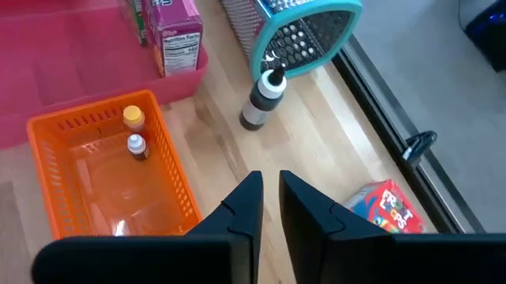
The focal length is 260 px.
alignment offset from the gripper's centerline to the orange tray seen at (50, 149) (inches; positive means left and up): 7.9, -1.4
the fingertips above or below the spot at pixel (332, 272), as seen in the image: above
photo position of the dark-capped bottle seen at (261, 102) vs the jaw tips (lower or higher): higher
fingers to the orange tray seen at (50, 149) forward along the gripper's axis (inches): 4.9
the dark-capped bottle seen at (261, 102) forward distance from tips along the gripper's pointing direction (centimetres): 18.1
